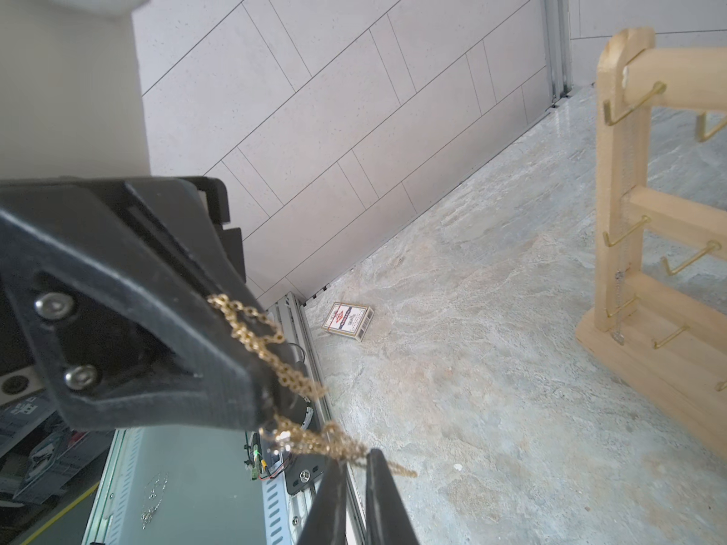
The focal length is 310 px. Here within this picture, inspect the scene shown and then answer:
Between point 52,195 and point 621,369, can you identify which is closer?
point 52,195

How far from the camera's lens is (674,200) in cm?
21.7

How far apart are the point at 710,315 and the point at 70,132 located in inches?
15.55

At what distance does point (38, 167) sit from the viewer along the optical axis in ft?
0.302

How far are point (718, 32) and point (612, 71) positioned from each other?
0.485 m

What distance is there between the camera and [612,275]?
284 millimetres

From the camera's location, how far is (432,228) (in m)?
0.626

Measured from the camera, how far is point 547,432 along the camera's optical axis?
32.7cm

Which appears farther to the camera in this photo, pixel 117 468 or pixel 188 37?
pixel 117 468

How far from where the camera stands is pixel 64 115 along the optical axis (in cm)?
9.5

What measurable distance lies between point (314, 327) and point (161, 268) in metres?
0.572

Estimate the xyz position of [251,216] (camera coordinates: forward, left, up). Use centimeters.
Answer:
(63.9, 23.7, 10.6)

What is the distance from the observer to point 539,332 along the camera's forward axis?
0.395 meters

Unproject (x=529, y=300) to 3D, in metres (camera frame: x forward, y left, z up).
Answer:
(0.429, -0.229, -0.038)

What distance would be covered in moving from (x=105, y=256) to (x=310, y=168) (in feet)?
1.966

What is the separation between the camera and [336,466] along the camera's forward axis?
0.270 ft

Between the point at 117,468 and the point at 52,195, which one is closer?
the point at 52,195
